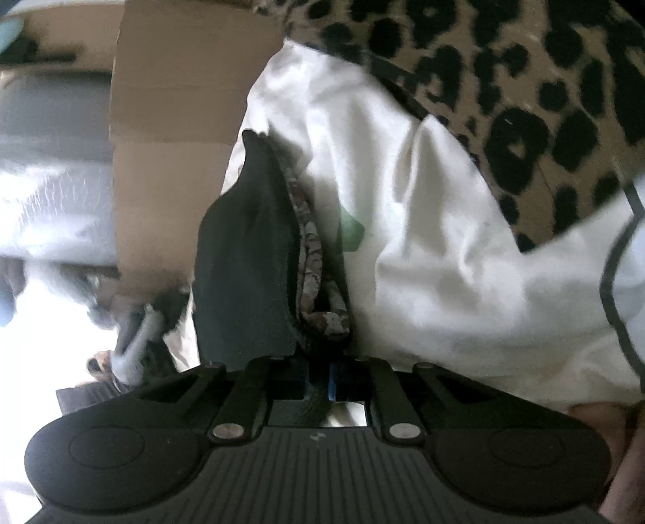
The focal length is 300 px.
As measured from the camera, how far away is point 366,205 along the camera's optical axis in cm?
14.6

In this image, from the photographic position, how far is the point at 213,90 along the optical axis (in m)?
0.34

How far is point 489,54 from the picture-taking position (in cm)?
7.2

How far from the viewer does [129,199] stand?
0.50m

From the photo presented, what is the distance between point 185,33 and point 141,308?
87.5cm

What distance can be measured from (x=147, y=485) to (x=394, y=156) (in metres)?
0.14

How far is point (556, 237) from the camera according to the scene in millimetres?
67

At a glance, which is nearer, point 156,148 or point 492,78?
point 492,78

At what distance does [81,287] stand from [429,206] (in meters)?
1.01

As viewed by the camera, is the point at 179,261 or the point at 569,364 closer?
the point at 569,364

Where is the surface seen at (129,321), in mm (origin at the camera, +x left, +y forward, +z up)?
(663, 878, -177)

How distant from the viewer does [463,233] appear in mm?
108

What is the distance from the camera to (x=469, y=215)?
0.11 m

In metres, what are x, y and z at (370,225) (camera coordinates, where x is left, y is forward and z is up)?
(-0.025, 0.147, 0.022)

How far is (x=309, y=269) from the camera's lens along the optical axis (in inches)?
5.48

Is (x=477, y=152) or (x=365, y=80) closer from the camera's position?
(x=477, y=152)

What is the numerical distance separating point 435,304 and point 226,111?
0.41 metres
